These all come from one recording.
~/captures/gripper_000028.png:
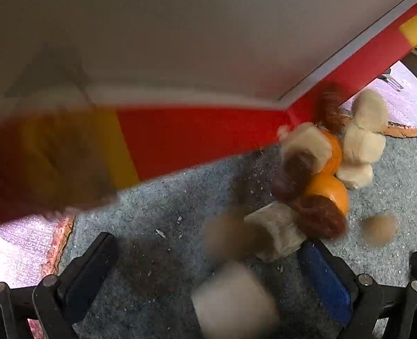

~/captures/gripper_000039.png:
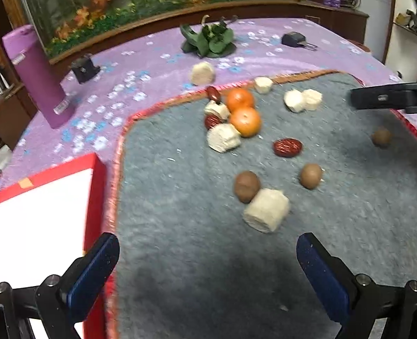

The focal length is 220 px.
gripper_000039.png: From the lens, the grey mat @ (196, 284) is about 14 cm away.
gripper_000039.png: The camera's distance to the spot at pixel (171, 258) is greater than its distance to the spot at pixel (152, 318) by 3 cm.
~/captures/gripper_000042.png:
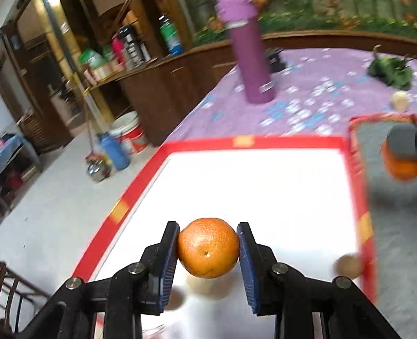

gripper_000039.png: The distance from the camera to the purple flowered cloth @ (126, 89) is 37 cm.
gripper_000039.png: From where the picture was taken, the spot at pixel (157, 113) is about 28 cm away.
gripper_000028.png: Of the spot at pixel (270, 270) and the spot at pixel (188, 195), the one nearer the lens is the spot at pixel (270, 270).
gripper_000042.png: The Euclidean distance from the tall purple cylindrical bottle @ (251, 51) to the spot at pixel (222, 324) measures 40 cm.
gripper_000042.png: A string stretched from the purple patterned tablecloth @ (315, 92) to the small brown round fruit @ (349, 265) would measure 37 cm.
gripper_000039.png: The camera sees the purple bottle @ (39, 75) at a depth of 27 cm.
